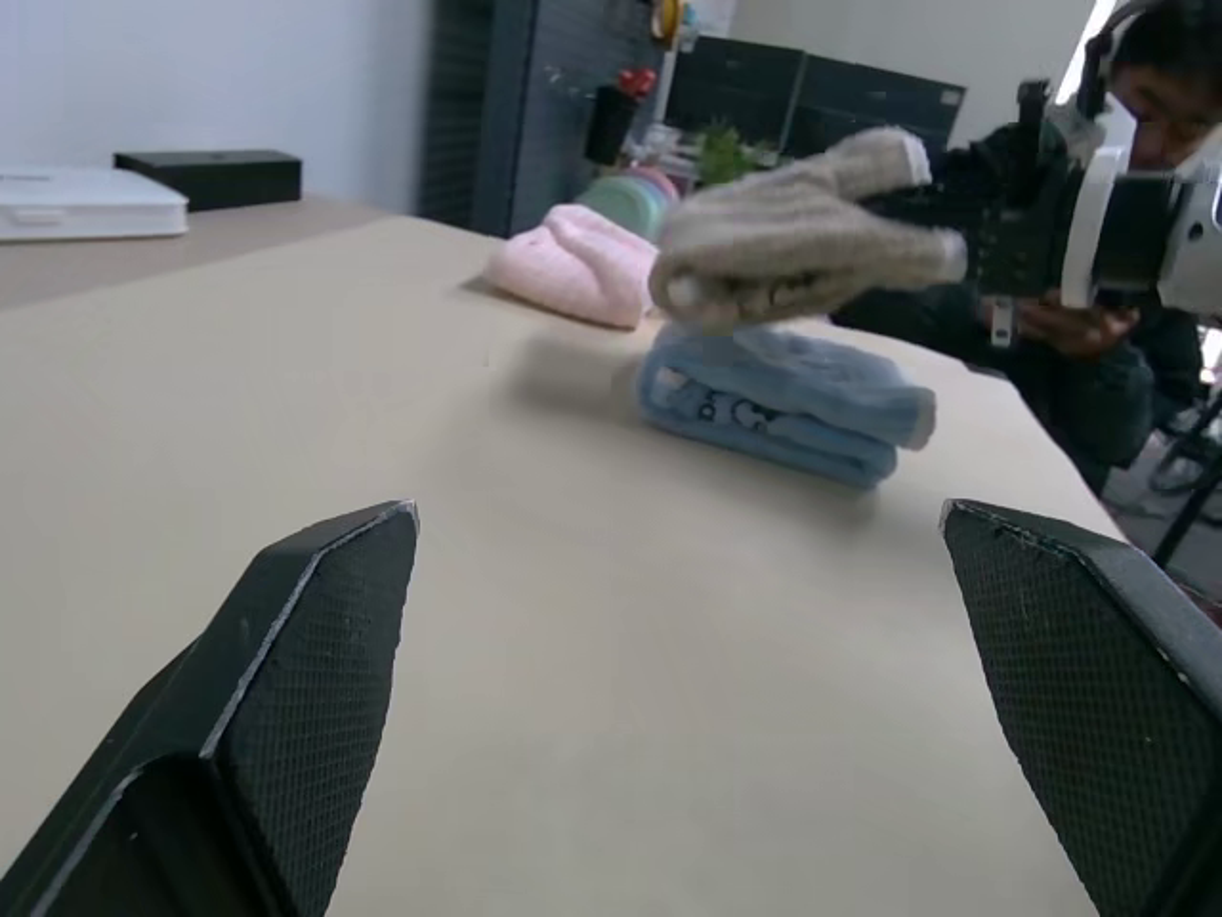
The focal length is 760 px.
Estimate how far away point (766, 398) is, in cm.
38.1
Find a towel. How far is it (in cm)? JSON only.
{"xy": [810, 228], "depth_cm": 32.1}
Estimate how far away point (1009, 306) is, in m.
0.335
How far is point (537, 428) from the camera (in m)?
0.370
